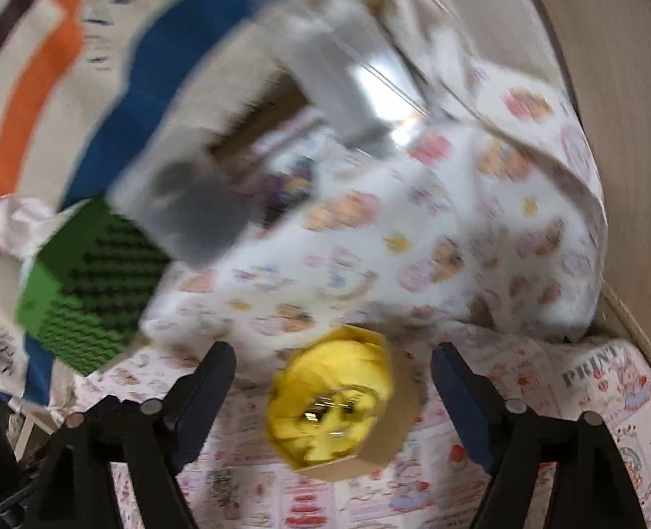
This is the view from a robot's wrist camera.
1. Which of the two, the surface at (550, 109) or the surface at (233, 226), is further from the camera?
The surface at (233, 226).
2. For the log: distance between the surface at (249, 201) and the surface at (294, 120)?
About 9.1 cm.
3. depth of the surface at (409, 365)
About 21.1 cm.
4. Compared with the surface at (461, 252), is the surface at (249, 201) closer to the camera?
No.
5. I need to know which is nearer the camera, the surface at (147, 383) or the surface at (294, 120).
The surface at (294, 120).
